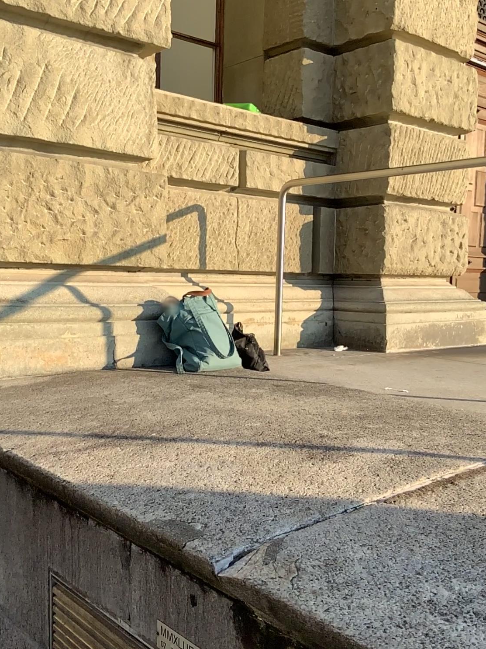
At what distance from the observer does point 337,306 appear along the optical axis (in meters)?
4.66

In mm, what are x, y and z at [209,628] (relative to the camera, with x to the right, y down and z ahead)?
(-64, 581, 1331)

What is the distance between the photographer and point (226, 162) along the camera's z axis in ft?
13.7

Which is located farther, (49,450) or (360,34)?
(360,34)

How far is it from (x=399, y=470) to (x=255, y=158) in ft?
10.2

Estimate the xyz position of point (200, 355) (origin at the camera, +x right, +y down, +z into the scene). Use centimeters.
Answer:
(-19, 14, 306)

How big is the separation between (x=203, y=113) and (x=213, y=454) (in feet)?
9.22

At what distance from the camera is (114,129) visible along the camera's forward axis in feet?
10.2

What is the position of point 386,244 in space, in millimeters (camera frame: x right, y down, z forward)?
(915, -511, 4447)

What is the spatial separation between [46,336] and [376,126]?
274 centimetres

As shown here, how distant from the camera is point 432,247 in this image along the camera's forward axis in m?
4.77

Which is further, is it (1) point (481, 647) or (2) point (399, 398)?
(2) point (399, 398)

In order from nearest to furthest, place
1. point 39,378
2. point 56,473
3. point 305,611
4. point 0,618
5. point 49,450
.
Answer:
point 305,611 < point 56,473 < point 49,450 < point 0,618 < point 39,378

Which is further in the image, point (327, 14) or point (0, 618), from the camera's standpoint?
point (327, 14)

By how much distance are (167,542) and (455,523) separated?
0.51 meters

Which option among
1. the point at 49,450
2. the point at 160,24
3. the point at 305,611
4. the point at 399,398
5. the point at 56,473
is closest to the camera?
the point at 305,611

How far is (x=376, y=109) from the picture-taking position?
4.55 meters

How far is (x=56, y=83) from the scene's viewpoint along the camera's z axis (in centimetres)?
294

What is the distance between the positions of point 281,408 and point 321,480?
0.70 metres

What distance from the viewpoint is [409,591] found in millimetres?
987

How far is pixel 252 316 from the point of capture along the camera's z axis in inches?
168

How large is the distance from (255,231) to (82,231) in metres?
1.51

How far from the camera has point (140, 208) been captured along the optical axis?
10.7 feet
